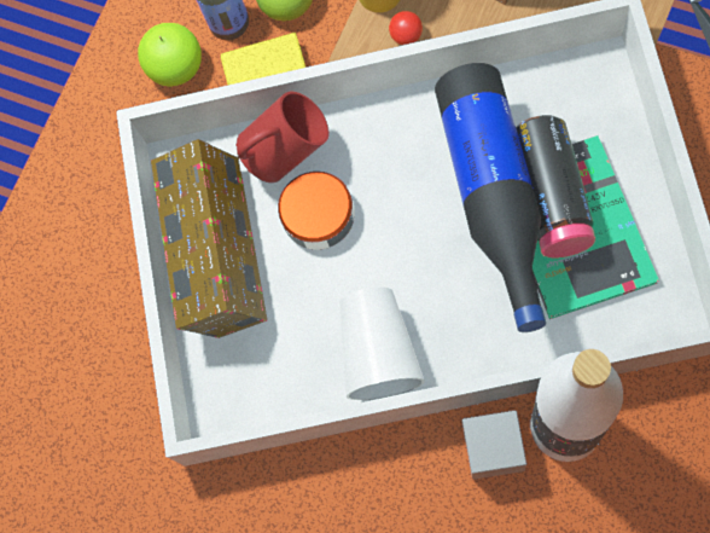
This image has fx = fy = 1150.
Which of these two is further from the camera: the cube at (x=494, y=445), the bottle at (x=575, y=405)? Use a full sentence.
Of the cube at (x=494, y=445) and the bottle at (x=575, y=405), the more distant from the viewpoint is the cube.

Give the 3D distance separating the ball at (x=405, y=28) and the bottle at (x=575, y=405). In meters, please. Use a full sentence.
Going straight from the ball at (x=405, y=28) to the bottle at (x=575, y=405) covers 0.54 meters.

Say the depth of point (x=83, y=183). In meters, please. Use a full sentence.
The distance between the lens and point (x=83, y=183) is 1.37 meters.

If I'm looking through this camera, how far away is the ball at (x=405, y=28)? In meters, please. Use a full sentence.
Along the camera's viewing axis, the ball at (x=405, y=28) is 1.34 meters out.

